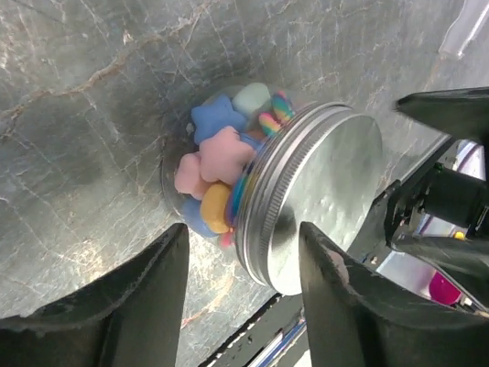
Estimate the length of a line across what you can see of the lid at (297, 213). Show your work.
Real size ≈ 7.4 cm
Endpoints: (262, 284), (350, 108)
Size in pixels = sqrt((350 - 262)^2 + (284 - 108)^2) = 197 px
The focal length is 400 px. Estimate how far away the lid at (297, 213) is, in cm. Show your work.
Depth = focal length * real size / size in pixels = 400 * 7.4 / 197 = 15.0 cm
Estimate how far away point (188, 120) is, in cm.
17.9
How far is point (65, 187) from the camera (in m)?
0.15
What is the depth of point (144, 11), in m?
0.14
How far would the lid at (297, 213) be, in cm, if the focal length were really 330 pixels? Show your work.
Depth = focal length * real size / size in pixels = 330 * 7.4 / 197 = 12.4 cm
